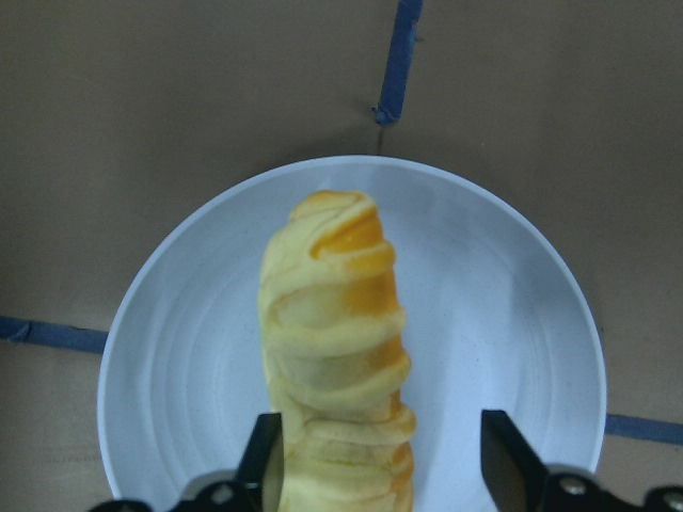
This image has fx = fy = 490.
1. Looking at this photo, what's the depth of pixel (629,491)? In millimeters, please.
229
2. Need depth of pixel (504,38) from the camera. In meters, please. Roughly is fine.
0.21
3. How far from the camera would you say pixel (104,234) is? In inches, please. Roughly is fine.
8
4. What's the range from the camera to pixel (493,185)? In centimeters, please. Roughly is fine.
22
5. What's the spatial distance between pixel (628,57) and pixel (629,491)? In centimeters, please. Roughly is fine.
20
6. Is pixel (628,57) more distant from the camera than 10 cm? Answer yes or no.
Yes
